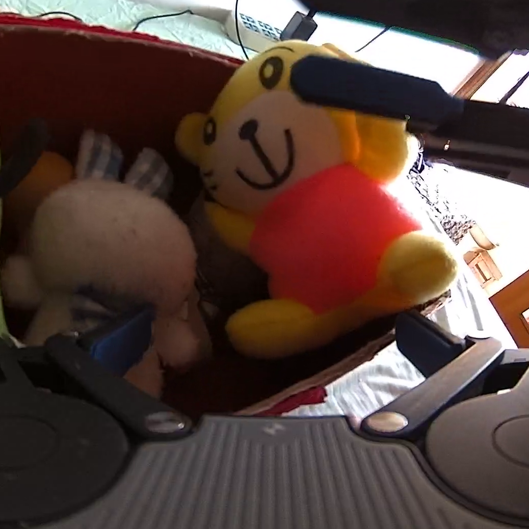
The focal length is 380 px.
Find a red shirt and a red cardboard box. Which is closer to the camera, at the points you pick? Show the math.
Red shirt: at (305, 205), depth ≈ 18.1 cm
Red cardboard box: at (72, 54), depth ≈ 16.1 cm
Comparison: 16.1 < 18.1
Closer to the camera: red cardboard box
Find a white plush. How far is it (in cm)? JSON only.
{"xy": [113, 233], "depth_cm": 14.1}
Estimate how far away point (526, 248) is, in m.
2.19
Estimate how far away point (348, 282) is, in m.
0.17
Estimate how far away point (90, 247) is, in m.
0.14
